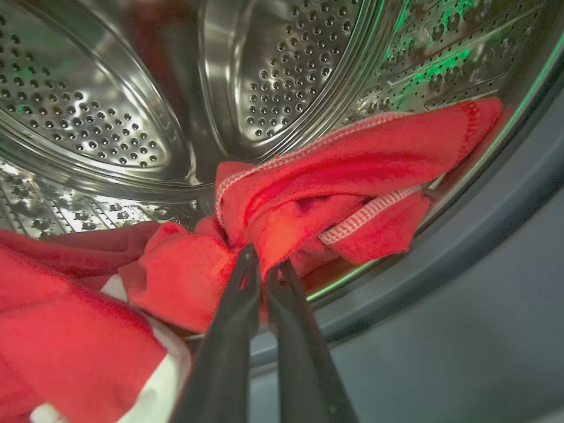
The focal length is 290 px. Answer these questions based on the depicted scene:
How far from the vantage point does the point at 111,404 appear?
0.417ft

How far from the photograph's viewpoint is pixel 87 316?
0.132 meters

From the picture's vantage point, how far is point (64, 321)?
0.127m

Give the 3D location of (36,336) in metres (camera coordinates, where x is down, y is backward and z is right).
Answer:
(0.058, -0.120, -0.113)

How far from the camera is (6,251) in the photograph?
13.4 centimetres

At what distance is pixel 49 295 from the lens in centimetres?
13.1

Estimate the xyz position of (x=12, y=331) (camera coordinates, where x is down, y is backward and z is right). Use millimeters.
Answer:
(54, -115, -122)

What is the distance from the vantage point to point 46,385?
0.387 feet

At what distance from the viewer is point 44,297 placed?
130mm

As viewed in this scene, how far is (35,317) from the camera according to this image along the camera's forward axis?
4.78 inches

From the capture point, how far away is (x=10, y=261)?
0.433 feet
